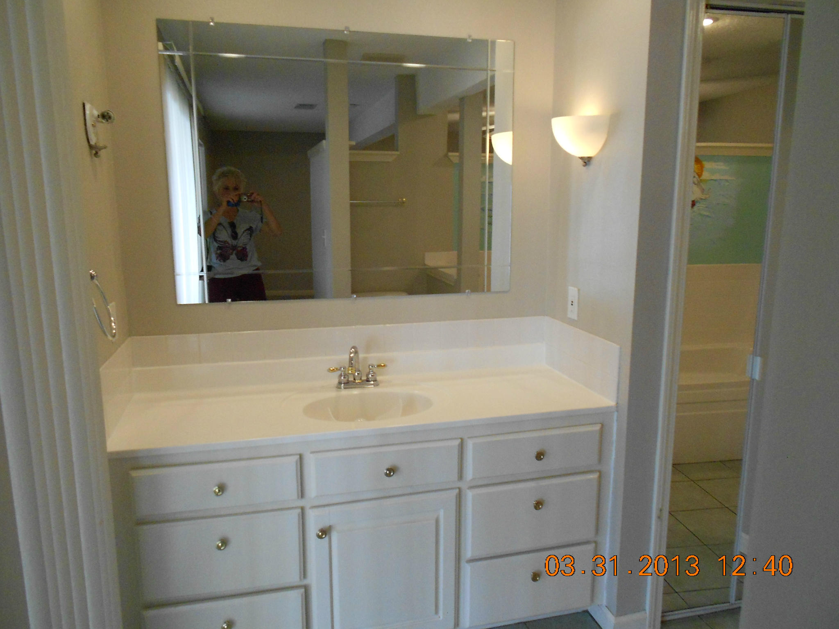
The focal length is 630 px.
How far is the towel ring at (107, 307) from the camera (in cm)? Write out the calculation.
Opposite edges: (94, 271), (108, 339)
True size ~ 17.7 cm
Size in the image = sqrt((108 - 94)**2 + (339 - 271)**2) = 69 px
Depth = focal length * true size / size in the image = 630 * 17.7 / 69 = 161.6 cm
